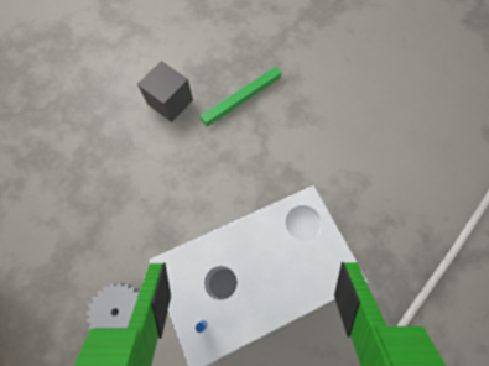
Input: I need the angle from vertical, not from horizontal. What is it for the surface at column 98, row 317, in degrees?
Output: ~90 deg
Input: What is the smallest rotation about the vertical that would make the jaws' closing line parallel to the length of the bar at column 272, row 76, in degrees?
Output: ~37 deg
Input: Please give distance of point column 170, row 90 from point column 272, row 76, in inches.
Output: ~4 in
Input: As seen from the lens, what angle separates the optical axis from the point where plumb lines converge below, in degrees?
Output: ~19 deg
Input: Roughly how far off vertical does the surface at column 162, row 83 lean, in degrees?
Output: ~90 deg
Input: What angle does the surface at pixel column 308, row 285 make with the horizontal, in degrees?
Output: ~0 deg
